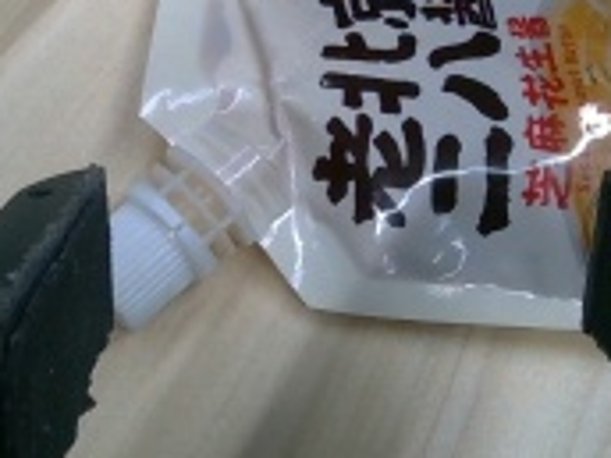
Tell me the distance between the camera and the spouted sauce pouch at (523,129). I need it in m. Format: JSON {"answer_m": 0.143}
Determine the distance from point (143,374) to the spouted sauce pouch at (523,129). I need it in m. Format: JSON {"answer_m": 0.082}
Where along the depth axis is point (211,40), counting from the camera (m)? Format: JSON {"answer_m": 0.146}
What distance is point (520,339) from the camera at (m)? Format: JSON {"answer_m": 0.150}
How distant is point (37,118) from point (555,395) (m)? Format: JSON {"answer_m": 0.112}
Tell me which of point (555,395) and point (15,346) is more distant from the lens. Format: JSON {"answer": "point (555,395)"}
Distance between point (15,346) and point (520,339) please
I need it in m. Format: JSON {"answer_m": 0.107}
